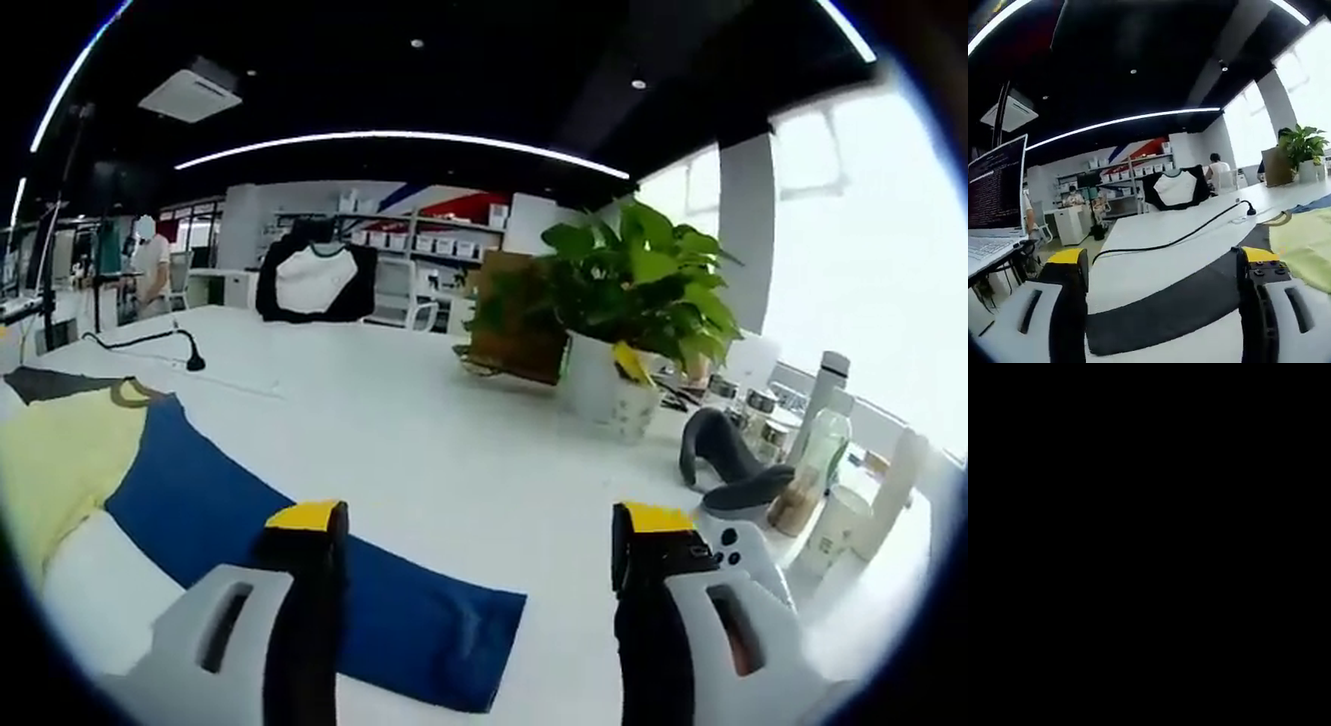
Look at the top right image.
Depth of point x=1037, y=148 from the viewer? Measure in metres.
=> 4.373
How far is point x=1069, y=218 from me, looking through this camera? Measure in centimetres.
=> 287.5
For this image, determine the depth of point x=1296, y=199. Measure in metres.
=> 0.425
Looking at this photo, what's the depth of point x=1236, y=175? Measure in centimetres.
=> 264.8
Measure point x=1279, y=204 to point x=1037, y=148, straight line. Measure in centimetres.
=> 596.4
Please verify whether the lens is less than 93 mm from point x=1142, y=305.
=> nope
